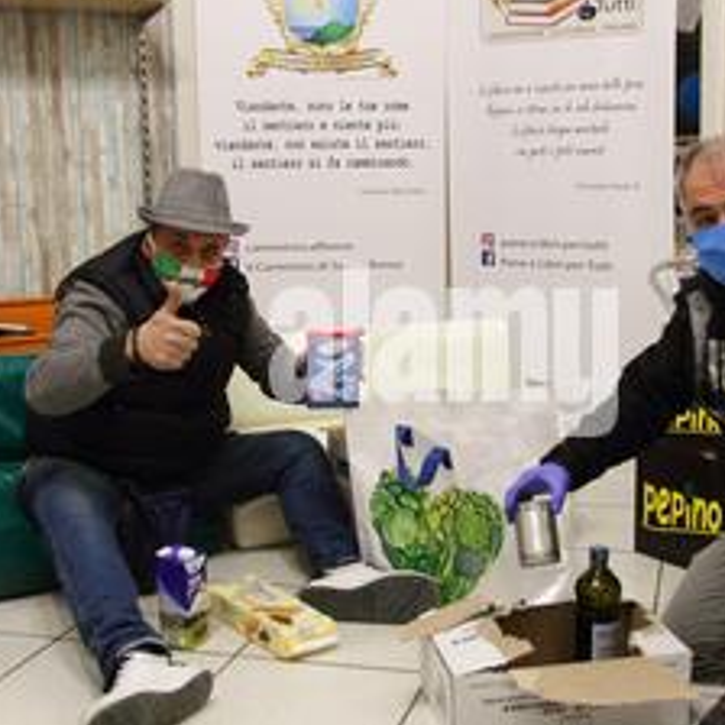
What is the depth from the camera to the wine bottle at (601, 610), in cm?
202.5
